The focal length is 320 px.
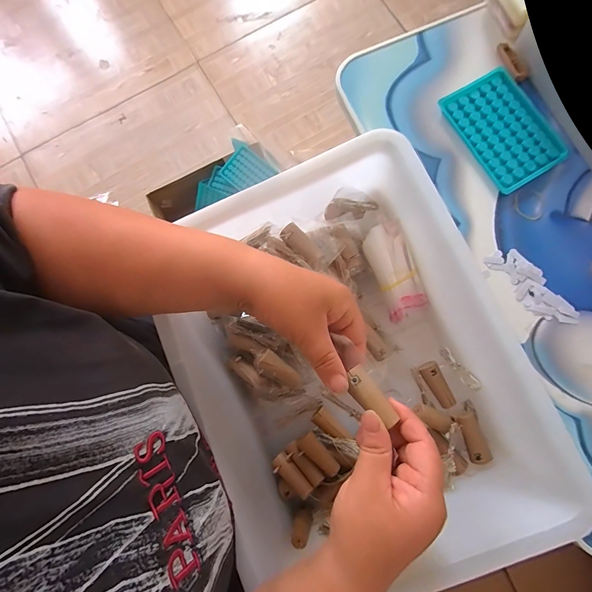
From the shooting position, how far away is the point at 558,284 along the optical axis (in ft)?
1.114

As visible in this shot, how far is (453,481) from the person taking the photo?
0.330 metres

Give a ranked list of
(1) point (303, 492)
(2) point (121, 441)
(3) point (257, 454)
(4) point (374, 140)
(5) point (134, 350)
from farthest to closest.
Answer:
(3) point (257, 454), (1) point (303, 492), (4) point (374, 140), (5) point (134, 350), (2) point (121, 441)

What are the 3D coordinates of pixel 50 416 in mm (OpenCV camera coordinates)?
(-126, 62, 165)

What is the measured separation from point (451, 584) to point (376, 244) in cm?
29.5

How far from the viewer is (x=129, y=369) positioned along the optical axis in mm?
215

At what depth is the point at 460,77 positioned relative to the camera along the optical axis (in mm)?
382

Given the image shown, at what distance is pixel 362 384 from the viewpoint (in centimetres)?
24.7

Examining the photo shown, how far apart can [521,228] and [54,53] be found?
1375mm

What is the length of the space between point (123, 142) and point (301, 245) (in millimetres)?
898

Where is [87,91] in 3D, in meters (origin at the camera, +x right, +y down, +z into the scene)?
(-0.634, -0.622, 0.975)

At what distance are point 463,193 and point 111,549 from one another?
420mm

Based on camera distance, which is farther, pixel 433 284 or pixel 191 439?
pixel 433 284

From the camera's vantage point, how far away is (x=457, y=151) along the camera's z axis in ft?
1.196

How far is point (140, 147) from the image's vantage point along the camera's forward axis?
946 mm

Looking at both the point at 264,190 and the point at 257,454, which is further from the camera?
the point at 257,454

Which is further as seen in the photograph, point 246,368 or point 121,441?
point 246,368

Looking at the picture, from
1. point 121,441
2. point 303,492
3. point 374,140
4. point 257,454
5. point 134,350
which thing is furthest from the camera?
point 257,454

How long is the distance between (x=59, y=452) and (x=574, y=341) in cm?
44.2

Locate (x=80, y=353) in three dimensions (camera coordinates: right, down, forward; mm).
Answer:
(-133, 36, 197)

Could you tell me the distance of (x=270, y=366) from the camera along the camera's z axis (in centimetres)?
33.7

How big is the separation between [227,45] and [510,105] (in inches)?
37.87

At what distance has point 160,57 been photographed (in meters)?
1.000
